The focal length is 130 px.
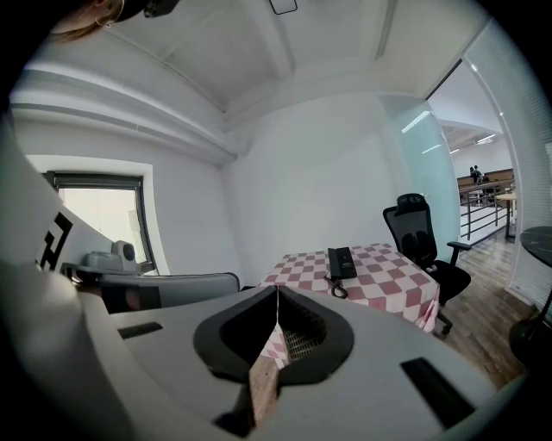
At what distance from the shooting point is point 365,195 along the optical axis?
1.297 m

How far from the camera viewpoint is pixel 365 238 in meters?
1.334

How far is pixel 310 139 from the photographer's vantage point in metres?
1.399

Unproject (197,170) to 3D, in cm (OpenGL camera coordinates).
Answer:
(-99.5, 61.6, -142.3)

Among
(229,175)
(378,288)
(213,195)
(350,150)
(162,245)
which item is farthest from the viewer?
(229,175)

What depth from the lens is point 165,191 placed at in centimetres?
99.2

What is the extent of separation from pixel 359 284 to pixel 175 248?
1405mm

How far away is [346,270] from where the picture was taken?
540 mm

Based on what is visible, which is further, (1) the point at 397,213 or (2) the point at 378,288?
(1) the point at 397,213

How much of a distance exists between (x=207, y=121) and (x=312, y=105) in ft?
4.893

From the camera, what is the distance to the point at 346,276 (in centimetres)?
51.6

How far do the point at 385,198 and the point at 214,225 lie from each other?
6.842 feet

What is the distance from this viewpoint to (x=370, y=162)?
1.231m

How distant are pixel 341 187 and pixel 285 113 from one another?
122.0cm

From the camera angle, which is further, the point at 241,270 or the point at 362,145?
the point at 241,270

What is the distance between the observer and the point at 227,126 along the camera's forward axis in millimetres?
1799

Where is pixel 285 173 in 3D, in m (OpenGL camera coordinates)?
(0.092, 0.573, -1.541)

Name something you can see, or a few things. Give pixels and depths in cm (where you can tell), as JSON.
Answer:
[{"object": "dark cord", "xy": [335, 288]}, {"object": "telephone", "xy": [342, 263], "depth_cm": 57.8}, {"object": "red-and-white checked cloth", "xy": [379, 280], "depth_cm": 43.5}]
